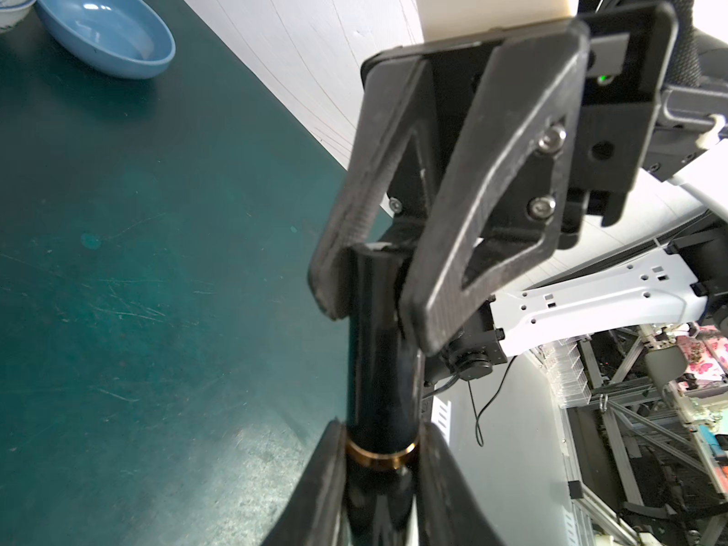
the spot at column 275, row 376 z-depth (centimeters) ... 32.8
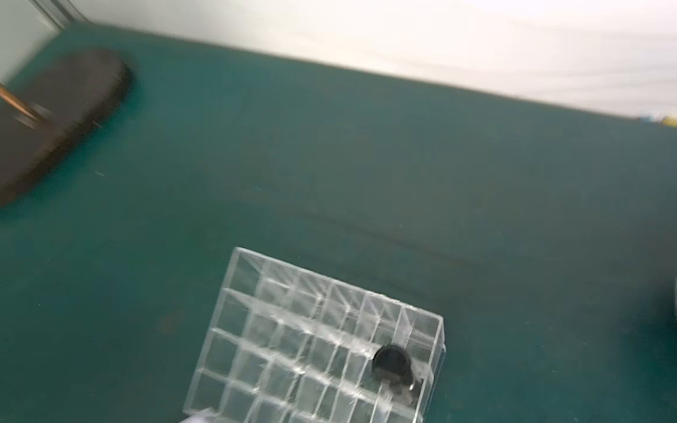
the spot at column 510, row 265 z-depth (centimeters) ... 30.3
